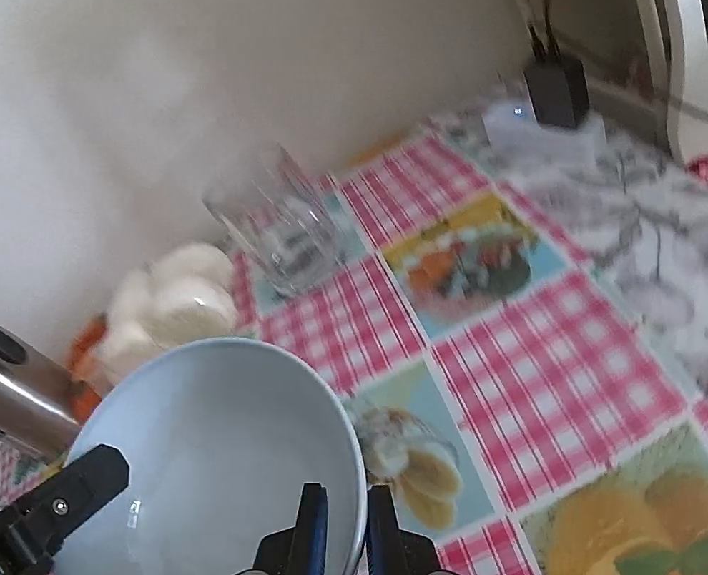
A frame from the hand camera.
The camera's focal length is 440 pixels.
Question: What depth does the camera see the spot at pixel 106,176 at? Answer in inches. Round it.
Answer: 19 inches

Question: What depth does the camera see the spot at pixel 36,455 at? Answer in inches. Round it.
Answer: 16 inches

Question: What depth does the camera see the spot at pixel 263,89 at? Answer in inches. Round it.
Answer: 19 inches

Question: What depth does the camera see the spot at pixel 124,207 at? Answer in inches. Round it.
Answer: 20 inches

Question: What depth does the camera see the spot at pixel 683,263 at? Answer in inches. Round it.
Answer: 10 inches

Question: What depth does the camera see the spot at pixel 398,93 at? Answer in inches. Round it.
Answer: 20 inches

